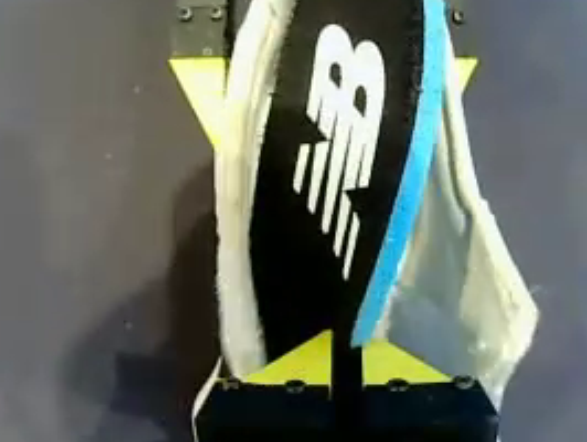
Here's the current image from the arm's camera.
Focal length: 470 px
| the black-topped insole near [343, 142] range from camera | 10 cm |
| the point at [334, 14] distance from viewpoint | 10 cm |
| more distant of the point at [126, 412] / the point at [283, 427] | The point at [126, 412] |
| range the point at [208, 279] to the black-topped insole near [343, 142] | 12 cm |
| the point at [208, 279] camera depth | 20 cm |
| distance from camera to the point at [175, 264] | 20 cm |
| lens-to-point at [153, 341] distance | 20 cm |
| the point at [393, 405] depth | 9 cm |
